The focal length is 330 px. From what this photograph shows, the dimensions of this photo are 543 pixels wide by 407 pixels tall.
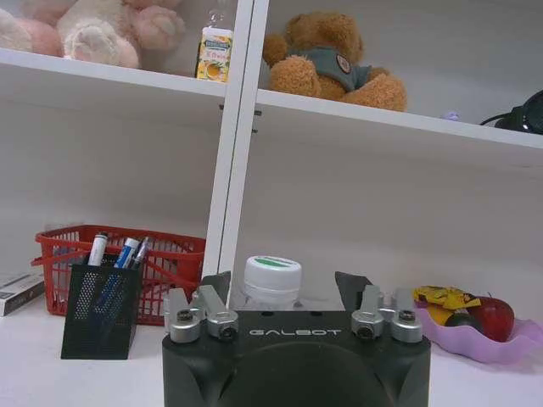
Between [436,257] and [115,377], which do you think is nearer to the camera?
[115,377]

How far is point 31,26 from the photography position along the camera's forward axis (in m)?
0.443

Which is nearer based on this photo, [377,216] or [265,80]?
[265,80]

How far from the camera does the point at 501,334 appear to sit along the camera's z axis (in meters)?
0.563

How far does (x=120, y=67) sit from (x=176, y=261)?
0.273 metres

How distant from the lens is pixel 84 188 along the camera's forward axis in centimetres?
62.6

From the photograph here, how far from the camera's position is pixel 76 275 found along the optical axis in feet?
1.211

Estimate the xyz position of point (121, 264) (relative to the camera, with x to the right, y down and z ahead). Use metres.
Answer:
(-0.185, 0.074, 0.418)

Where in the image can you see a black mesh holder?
[103, 309]

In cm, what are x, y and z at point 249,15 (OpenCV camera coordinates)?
(-2.4, -23.5, 40.6)

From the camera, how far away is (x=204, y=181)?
25.31 inches

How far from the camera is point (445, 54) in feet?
2.191

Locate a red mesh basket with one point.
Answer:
(170, 255)

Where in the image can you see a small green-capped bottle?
[271, 281]

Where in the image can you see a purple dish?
(484, 326)

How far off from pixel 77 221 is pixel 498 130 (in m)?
0.705

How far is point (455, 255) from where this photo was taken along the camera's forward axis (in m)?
0.686

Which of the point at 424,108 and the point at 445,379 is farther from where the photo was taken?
the point at 424,108

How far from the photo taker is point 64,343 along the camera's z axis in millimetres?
370

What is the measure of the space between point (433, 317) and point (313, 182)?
0.321 metres

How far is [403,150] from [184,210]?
41.7 cm
